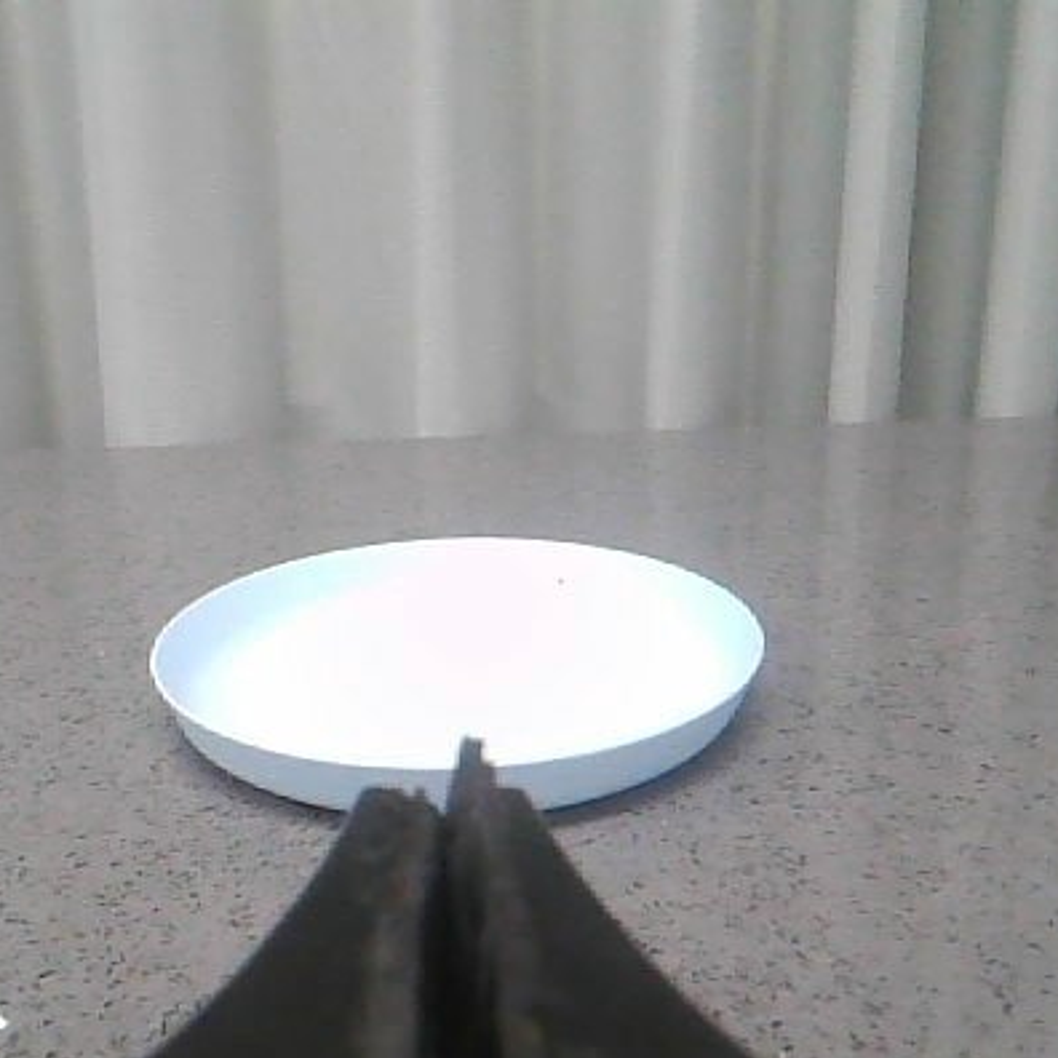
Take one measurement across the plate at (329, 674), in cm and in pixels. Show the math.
Actual size ≈ 17.6 cm
Edge pixels: (153, 676), (754, 668)
Size in pixels = √((754 − 153)² + (676 − 668)²) = 601 px
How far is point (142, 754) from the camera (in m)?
0.38
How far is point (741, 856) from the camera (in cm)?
31.4
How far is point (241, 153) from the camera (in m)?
0.71
